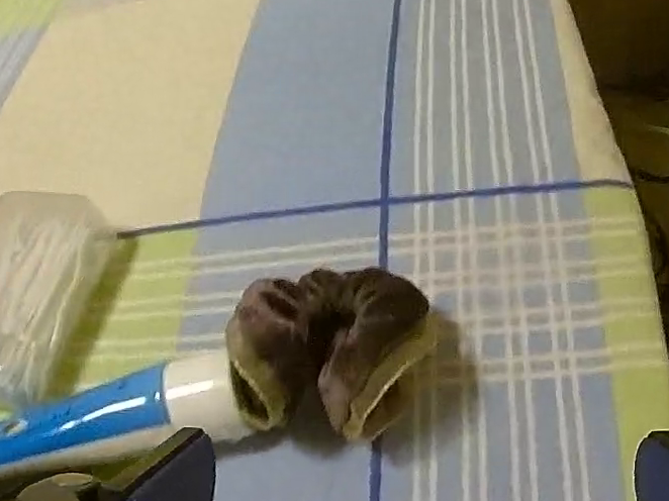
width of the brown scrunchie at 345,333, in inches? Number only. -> 2.2
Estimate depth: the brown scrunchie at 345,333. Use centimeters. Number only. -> 21.5
